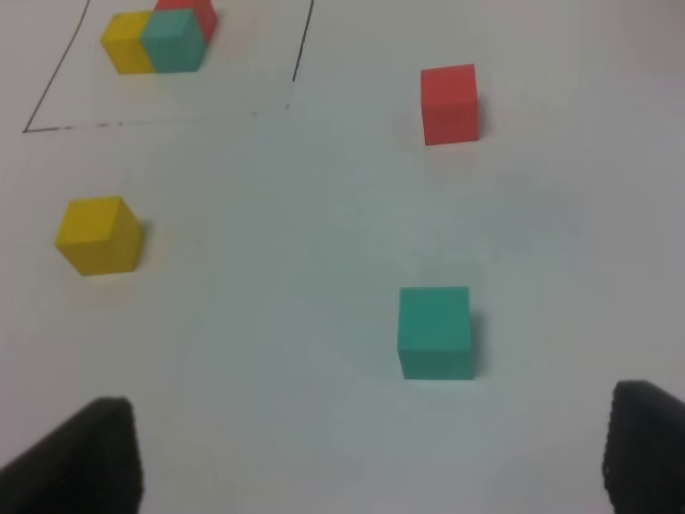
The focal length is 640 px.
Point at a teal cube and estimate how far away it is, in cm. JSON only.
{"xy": [435, 333], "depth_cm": 36.3}
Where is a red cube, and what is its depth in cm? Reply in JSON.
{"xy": [448, 103], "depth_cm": 46.5}
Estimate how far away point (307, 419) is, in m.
0.386
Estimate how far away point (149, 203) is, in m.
0.518
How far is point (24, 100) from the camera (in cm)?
63.3
